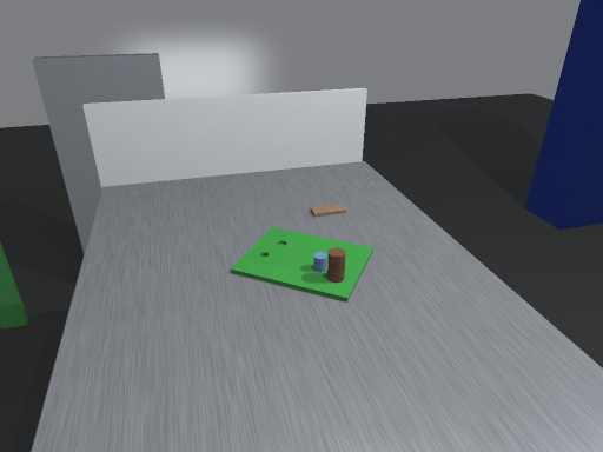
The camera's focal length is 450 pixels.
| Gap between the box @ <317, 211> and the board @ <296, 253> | 9.1 cm |
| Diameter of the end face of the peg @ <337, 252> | 2.9 cm |
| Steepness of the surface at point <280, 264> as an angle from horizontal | 0 degrees |
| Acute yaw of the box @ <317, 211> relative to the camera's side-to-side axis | 16 degrees |
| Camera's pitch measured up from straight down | 62 degrees |
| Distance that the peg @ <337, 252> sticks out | 5.2 cm |
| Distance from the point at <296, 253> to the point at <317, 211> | 18.2 cm |
